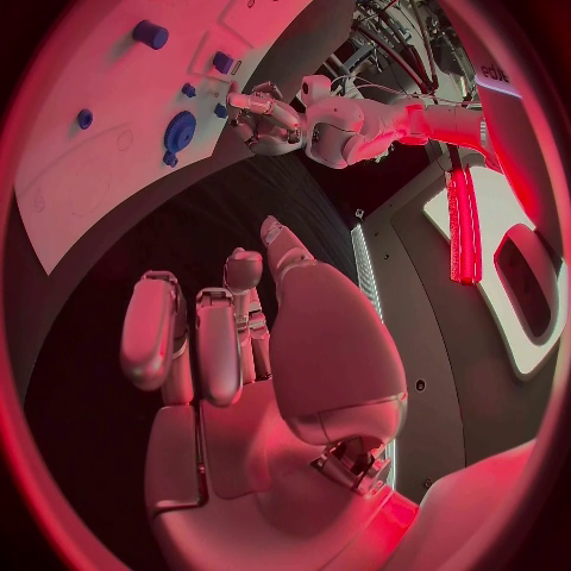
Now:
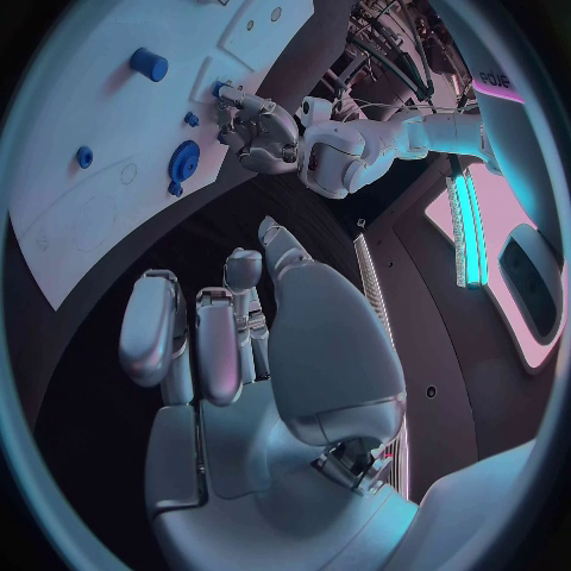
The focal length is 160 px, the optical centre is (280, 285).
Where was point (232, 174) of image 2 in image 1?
[229, 150]
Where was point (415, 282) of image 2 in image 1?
[410, 277]
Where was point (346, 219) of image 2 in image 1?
[344, 208]
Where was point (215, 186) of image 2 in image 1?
[211, 160]
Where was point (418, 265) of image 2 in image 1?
[413, 260]
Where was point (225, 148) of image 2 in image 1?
[222, 121]
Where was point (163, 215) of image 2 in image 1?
[157, 186]
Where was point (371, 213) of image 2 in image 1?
[370, 206]
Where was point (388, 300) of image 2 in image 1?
[382, 293]
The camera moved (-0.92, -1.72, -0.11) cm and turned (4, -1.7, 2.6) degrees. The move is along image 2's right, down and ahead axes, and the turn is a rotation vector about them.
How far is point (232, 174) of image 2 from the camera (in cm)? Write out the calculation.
In image 1: (229, 150)
Lens distortion: too large to triangulate
Depth by eye ≈ 44.8 cm
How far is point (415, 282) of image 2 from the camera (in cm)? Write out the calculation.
In image 1: (410, 277)
Lens distortion: too large to triangulate
Depth by eye ≈ 138.9 cm
